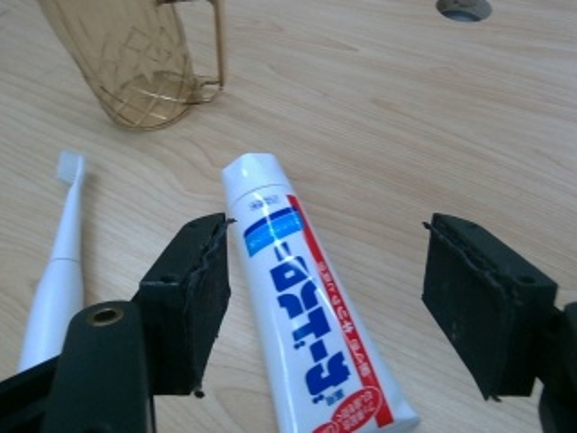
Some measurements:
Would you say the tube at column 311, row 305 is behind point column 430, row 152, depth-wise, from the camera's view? no
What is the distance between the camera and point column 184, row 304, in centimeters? 7.0 cm
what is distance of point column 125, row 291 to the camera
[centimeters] 22.0 cm
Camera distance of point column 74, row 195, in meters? 0.242 m
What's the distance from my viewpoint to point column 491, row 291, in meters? 0.074 m
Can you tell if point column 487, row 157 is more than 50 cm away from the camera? no
